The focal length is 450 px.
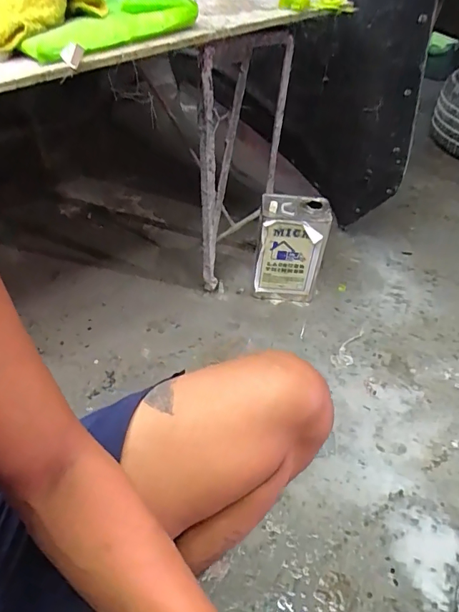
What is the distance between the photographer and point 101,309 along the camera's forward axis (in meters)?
1.095

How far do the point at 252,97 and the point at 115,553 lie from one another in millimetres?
1581

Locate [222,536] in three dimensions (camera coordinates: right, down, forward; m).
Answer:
(-0.007, 0.224, 0.435)

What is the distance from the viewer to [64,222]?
1339 millimetres

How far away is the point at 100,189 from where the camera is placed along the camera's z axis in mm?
1490

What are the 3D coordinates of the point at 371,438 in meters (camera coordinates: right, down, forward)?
(0.272, 0.254, 0.857)

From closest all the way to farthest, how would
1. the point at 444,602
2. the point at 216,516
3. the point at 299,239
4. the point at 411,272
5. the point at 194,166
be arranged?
the point at 216,516 → the point at 444,602 → the point at 299,239 → the point at 411,272 → the point at 194,166

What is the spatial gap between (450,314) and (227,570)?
0.802 metres

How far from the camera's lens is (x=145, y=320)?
105.8 centimetres

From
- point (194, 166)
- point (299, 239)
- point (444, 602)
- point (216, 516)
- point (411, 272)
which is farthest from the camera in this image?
point (194, 166)

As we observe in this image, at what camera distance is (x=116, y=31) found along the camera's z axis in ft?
2.277

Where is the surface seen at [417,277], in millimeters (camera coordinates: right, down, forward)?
(514, -79, 1225)

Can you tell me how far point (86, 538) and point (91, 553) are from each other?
0.038 feet

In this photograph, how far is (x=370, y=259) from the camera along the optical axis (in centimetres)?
129.7

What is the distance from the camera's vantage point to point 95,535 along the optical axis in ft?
1.096

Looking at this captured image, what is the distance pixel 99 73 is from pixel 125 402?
1.606 meters

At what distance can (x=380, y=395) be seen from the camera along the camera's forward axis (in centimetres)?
93.4

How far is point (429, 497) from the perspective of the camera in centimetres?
77.6

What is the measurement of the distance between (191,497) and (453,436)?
665mm

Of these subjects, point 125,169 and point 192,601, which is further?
point 125,169

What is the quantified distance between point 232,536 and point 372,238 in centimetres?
113.8

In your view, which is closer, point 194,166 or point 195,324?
point 195,324

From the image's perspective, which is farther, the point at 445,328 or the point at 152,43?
the point at 445,328
